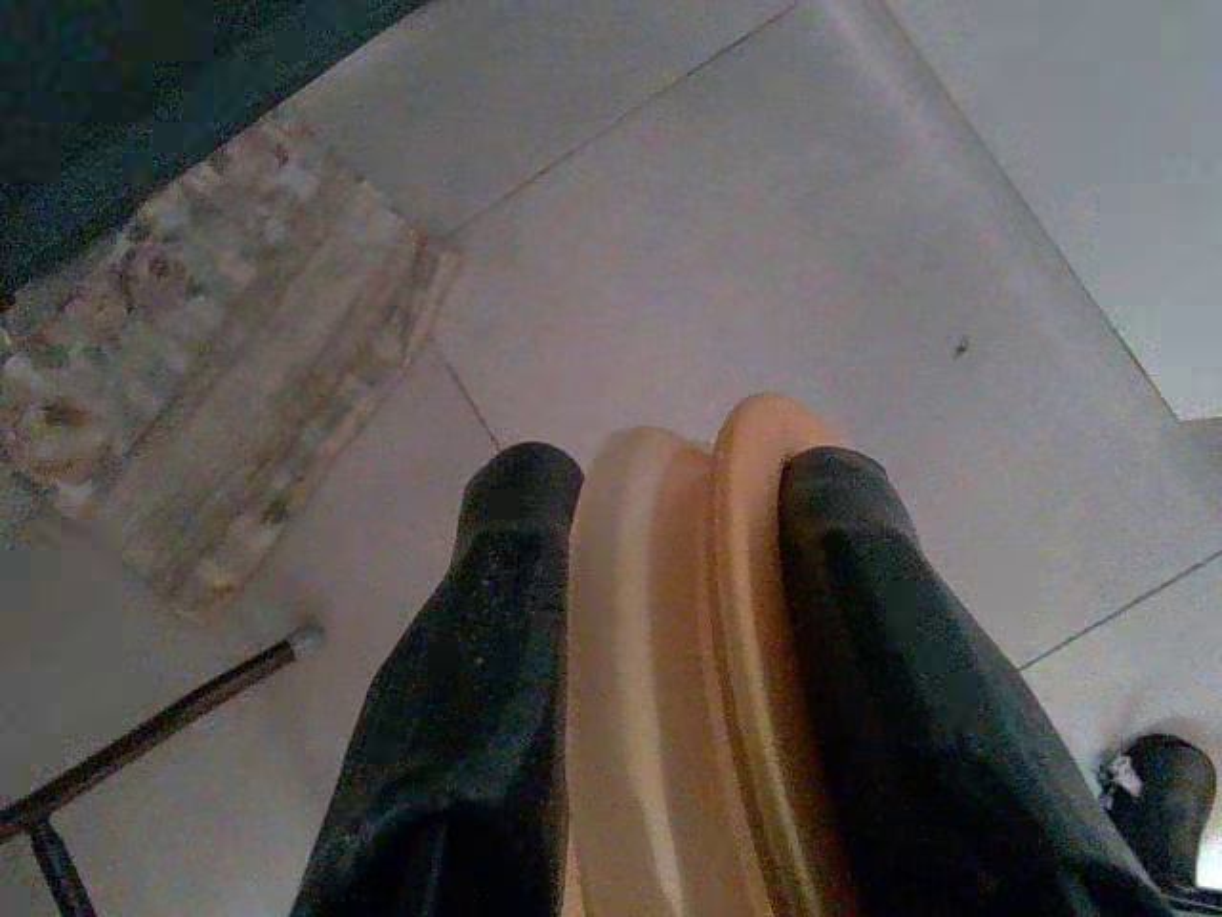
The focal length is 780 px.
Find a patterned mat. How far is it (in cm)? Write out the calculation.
Pixel: (212, 365)
Endpoints: (77, 518), (336, 158)
Span in the image = sqrt((336 - 77)^2 + (518 - 158)^2) = 443 px
True span: about 41.6 cm
Distance = focal length * true span / span in the image = 780 * 41.6 / 443 = 73.2 cm
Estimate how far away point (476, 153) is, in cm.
70.5
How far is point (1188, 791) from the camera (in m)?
0.595
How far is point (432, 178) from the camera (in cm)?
70.8
